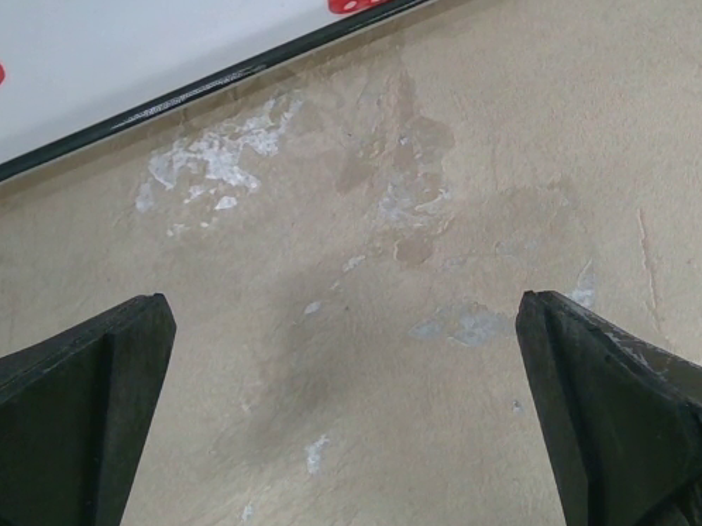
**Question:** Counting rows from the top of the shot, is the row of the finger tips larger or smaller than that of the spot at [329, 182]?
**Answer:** The row number is larger for the finger tips.

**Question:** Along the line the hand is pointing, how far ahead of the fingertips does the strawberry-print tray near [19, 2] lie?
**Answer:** Around 151mm forward.

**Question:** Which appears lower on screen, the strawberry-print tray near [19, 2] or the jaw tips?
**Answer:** The jaw tips are lower in the photo.

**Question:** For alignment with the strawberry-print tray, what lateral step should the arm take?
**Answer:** Looks like 143mm to the left.

